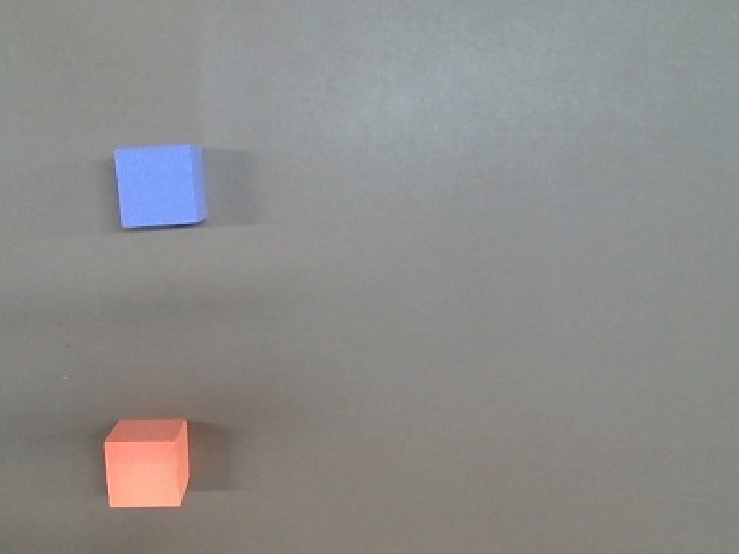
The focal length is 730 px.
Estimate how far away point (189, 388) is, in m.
0.661
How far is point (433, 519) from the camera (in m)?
0.689
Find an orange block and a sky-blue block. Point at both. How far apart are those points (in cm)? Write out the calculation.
Orange block: at (144, 448), depth ≈ 61.7 cm
Sky-blue block: at (161, 180), depth ≈ 56.8 cm
Offset in the image plane ≈ 22.0 cm
Depth offset = 61.7 - 56.8 = 4.9 cm
Distance = sqrt(offset in the image plane^2 + depth offset^2) = sqrt(22.0^2 + 4.9^2) = 22.5 cm
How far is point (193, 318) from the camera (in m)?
0.645
